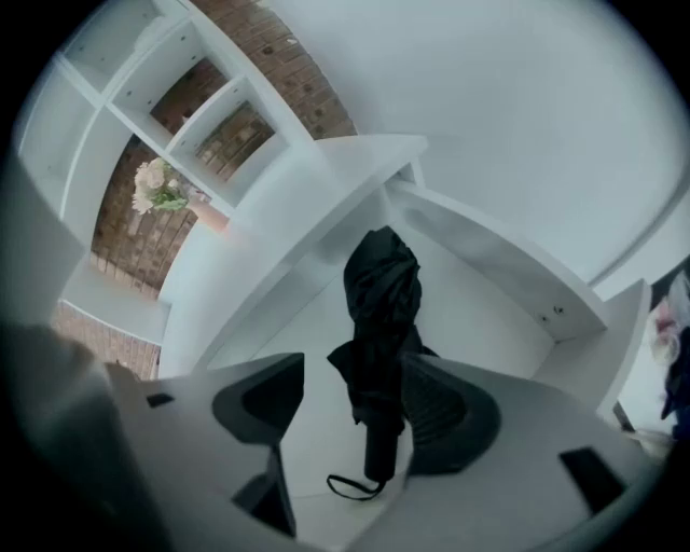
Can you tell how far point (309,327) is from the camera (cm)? 26.0 centimeters.
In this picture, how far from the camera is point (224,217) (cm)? 40.0 centimeters.
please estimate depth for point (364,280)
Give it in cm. 15.2 centimeters.
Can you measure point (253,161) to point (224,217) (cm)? 24.8 centimeters.
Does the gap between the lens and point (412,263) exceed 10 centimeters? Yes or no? Yes.
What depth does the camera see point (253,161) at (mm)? 467 millimeters.
